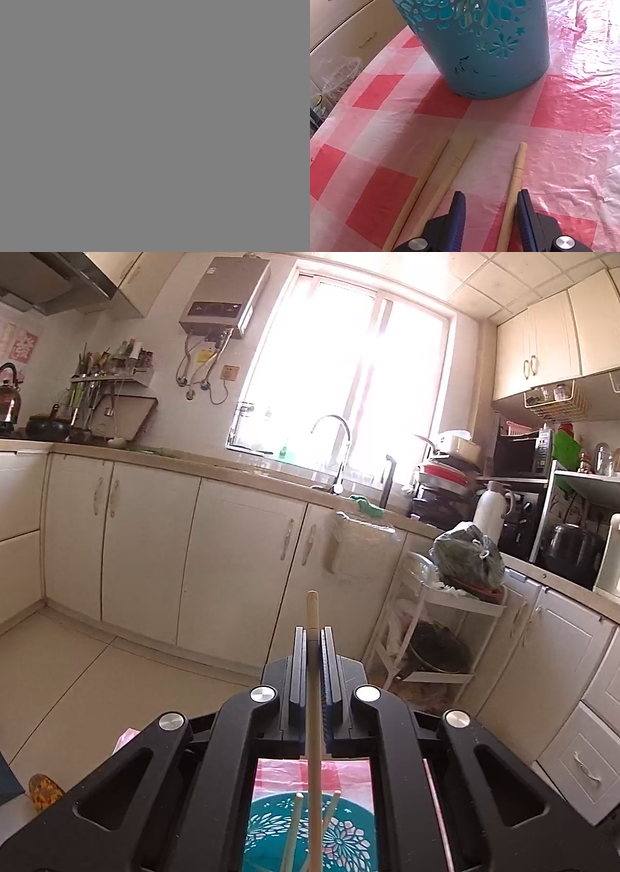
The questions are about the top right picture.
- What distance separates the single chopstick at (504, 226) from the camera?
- 0.117 meters
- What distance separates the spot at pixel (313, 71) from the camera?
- 0.966 meters
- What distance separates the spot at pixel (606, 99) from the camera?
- 0.146 meters
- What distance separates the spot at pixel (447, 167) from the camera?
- 0.160 meters
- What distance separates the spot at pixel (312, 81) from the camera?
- 0.972 meters
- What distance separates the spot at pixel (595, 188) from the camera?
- 0.111 meters
